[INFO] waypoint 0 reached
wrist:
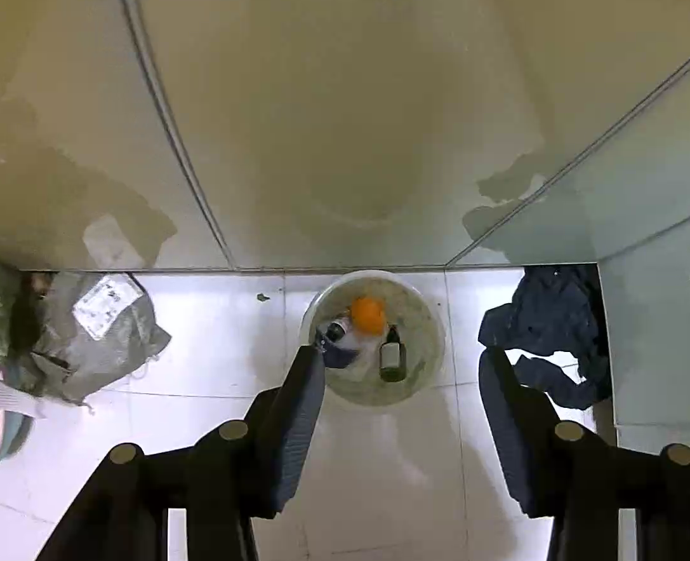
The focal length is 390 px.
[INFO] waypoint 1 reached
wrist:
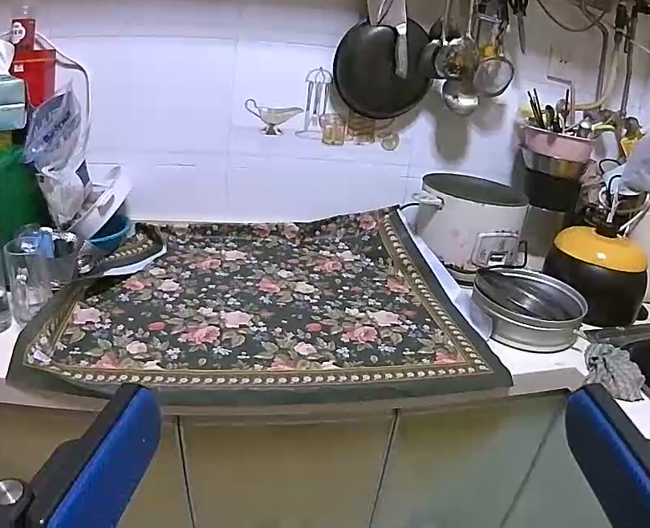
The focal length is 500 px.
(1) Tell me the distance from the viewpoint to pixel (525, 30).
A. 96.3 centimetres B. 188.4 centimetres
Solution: A
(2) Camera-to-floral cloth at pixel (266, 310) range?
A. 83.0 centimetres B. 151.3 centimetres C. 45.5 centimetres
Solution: A
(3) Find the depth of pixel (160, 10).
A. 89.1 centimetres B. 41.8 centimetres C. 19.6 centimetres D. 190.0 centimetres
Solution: A
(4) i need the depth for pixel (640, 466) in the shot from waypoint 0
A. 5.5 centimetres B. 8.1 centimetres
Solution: A
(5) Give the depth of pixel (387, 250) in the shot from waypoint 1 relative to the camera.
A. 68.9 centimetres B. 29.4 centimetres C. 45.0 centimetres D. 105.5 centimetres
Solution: D
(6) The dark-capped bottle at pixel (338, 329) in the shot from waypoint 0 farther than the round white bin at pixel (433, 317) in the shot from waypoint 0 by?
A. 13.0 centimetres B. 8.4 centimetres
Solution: B
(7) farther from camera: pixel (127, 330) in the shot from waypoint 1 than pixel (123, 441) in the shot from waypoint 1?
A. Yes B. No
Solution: A
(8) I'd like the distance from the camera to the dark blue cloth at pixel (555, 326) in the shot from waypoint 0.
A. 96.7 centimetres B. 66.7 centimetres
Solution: B
